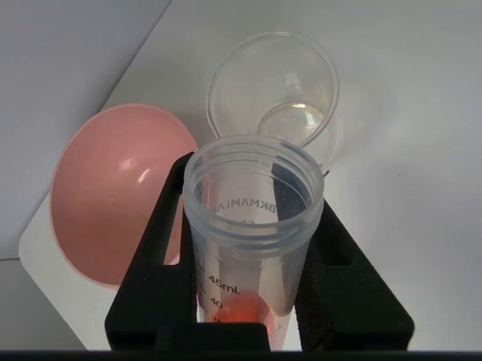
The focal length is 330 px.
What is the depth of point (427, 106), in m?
0.26
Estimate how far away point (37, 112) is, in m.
0.32
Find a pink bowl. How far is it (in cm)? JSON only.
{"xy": [124, 149], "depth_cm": 31.6}
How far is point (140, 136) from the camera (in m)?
0.30
